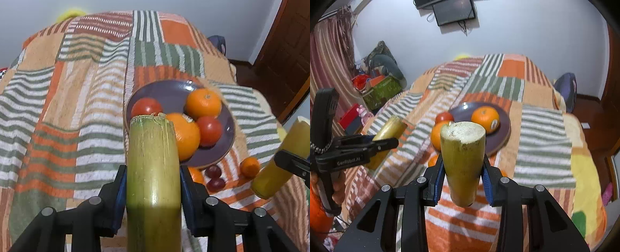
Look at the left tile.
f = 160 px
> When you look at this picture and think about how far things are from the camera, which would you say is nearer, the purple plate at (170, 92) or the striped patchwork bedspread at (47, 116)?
striped patchwork bedspread
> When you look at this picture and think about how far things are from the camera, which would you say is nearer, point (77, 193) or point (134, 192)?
point (134, 192)
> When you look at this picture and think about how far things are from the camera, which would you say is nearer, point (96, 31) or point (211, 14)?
point (96, 31)
